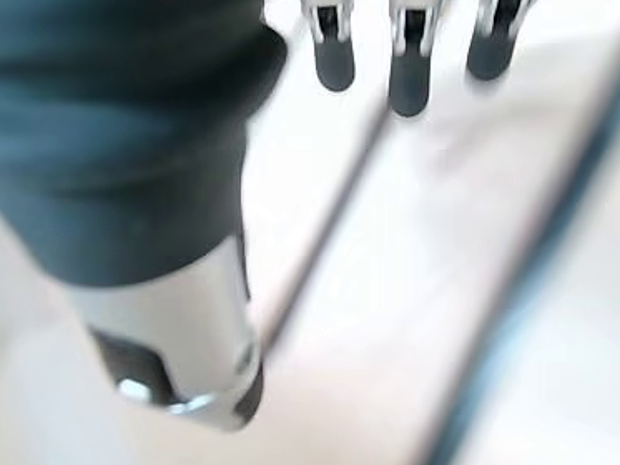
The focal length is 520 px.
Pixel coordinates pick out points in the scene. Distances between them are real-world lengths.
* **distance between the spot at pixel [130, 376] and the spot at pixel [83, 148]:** 3.9 centimeters
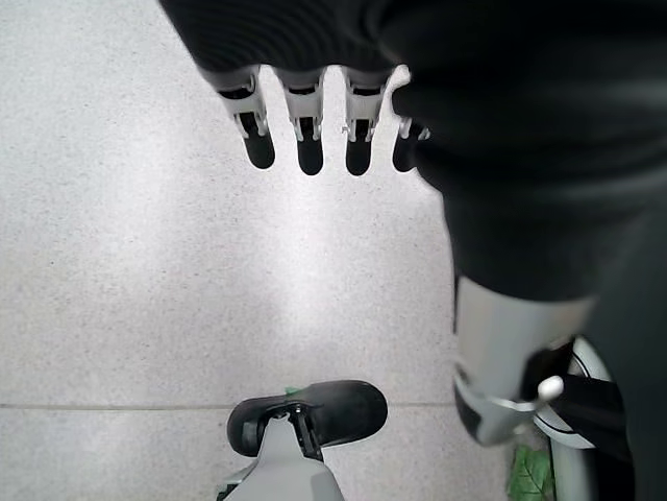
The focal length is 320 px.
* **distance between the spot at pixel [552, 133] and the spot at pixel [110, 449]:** 54.1 centimeters
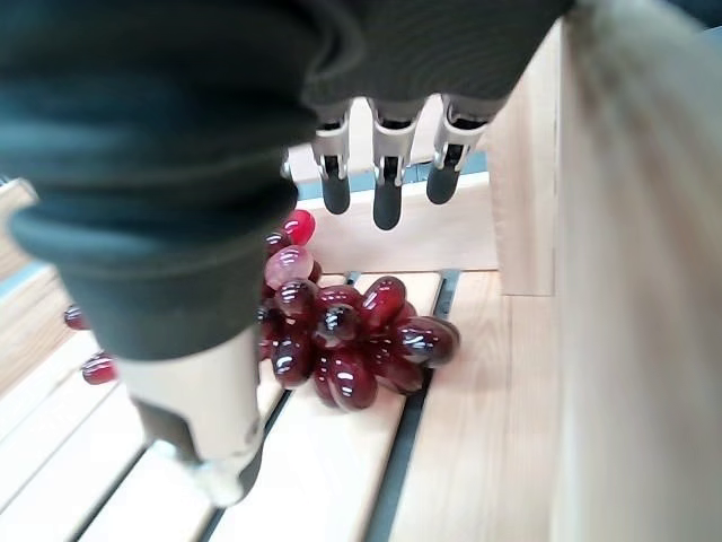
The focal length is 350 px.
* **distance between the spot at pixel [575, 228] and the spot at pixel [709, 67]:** 3.5 centimeters
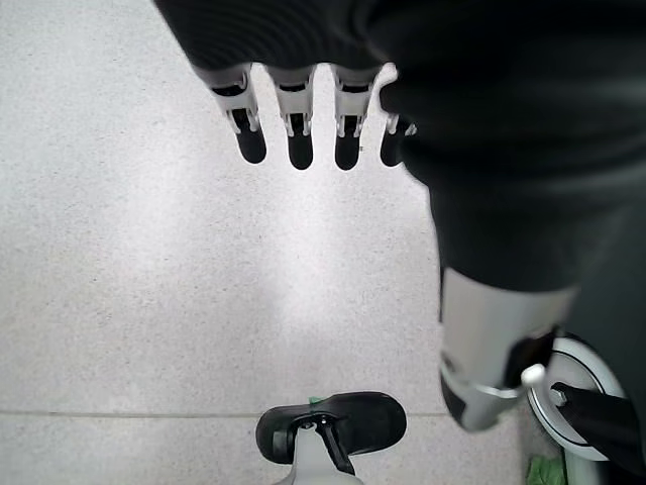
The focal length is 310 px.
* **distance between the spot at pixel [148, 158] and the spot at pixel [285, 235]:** 26.9 centimeters
